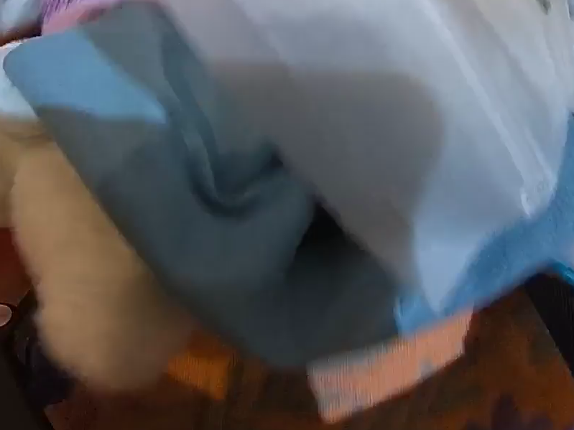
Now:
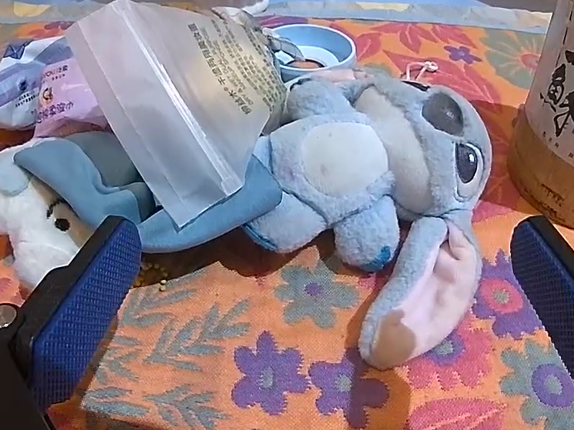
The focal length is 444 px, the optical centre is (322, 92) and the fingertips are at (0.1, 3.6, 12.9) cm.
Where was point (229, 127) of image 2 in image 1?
[528, 48]
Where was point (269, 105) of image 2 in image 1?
out of view
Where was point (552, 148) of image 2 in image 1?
out of view
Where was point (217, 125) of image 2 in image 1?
[505, 44]
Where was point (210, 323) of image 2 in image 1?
[424, 395]
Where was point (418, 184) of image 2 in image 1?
out of view
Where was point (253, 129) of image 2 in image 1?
[563, 50]
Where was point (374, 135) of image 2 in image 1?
out of view
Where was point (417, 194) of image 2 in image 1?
out of view
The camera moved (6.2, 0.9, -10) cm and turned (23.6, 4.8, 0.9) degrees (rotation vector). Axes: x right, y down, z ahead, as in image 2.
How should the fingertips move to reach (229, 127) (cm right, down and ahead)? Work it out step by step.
Same point in image 1: (528, 48)
Lens distortion: large, but it has little effect on this depth
Corrected for the turn = (528, 48) rotated by (-23.6, -4.8, -0.9) degrees = (493, 231)
Shift in x = 493 - 229 = 264 px
Pixels from centre = 493 - 322 = 171 px
Depth = (focal length * move right - pixels from centre * move ahead) / shift = (444 * 6.2 - 171 * (-10)) / 264 = (2752.8 - (-1710)) / 264 = 4462.8 / 264 = 16.9 cm
Right of the camera = (x - centre x) * depth / focal length = (229 - 322) * 16.9 / 444 = -3.5 cm
Down from the camera = (y - centre y) * depth / focal length = (127 - 92) * 16.9 / 444 = 1.3 cm
From the fingertips = (right, down, depth) - fingertips = (-3.5, 1.3, 16.9) - (0.1, 3.6, 12.9) = (-3.6, -2.3, 4.0) cm
Between the fingers? no
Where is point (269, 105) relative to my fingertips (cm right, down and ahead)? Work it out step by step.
Same point in image 1: out of view, so can't triangulate
Depth ~ 18.0 cm
Right of the camera = (x - centre x) * depth / focal length = (269 - 322) * 18.0 / 444 = -2.1 cm
Down from the camera = (y - centre y) * depth / focal length = (105 - 92) * 18.0 / 444 = 0.5 cm
From the fingertips = (right, down, depth) - fingertips = (-2.1, 0.5, 18.0) - (0.1, 3.6, 12.9) = (-2.2, -3.1, 5.1) cm
Between the fingers? no
